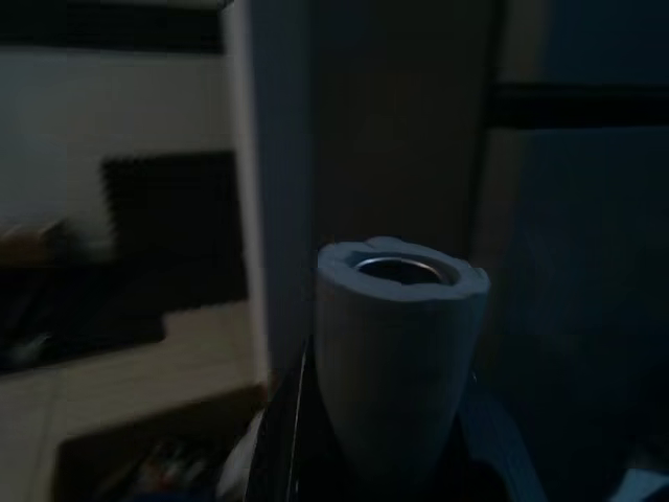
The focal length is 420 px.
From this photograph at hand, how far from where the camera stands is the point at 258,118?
34.60 inches

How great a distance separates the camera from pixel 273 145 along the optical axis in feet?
2.968

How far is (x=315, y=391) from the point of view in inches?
2.76

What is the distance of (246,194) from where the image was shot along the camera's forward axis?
1025mm

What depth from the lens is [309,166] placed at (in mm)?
940

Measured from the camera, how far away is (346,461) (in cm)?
6.8

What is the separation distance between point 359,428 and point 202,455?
1163mm

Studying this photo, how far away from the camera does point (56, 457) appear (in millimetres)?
909

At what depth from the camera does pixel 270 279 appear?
1.005 m

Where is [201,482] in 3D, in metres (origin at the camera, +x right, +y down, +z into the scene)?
(-0.315, 0.563, 1.001)

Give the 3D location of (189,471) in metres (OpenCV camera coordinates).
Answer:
(-0.346, 0.541, 1.012)

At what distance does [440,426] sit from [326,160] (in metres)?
0.835

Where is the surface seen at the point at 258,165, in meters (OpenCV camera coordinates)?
(-0.162, -0.167, 0.909)

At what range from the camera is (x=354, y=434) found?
6.7 cm
